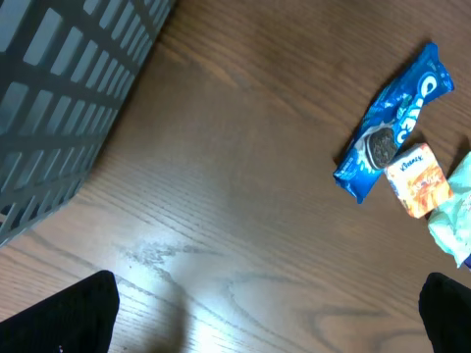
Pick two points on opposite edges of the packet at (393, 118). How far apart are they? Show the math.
Actual size: about 17.3 cm
Edge pixels: (340, 185), (439, 62)
Apparent size = sqrt((439 - 340)^2 + (185 - 62)^2) = 158 px
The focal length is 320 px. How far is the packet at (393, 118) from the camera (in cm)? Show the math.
Depth = focal length * actual size / apparent size = 320 * 17.3 / 158 = 35.0 cm
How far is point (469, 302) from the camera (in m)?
0.074
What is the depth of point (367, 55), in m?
0.368
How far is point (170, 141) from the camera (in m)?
0.354
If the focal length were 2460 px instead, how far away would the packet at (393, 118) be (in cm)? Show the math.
Depth = focal length * actual size / apparent size = 2460 * 17.3 / 158 = 269.4 cm
